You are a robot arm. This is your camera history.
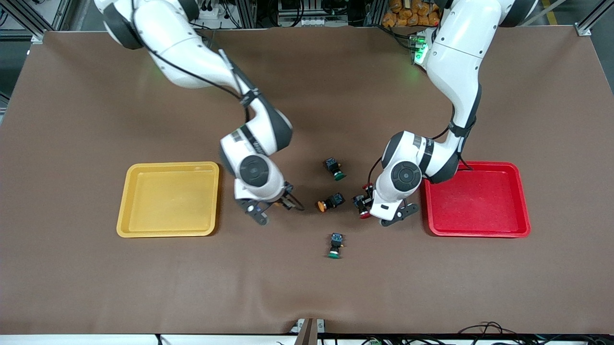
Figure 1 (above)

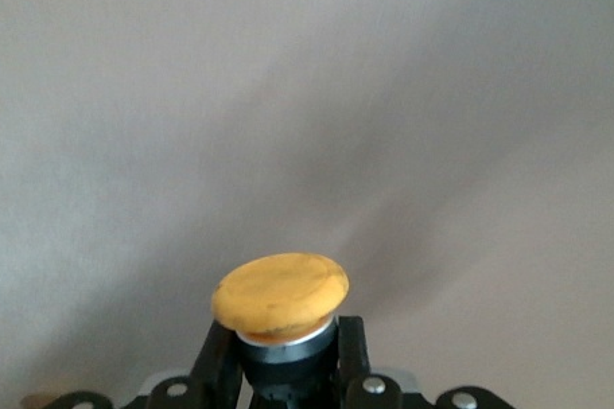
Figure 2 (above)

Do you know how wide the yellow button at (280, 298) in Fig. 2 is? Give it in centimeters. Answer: Around 3.8 cm.
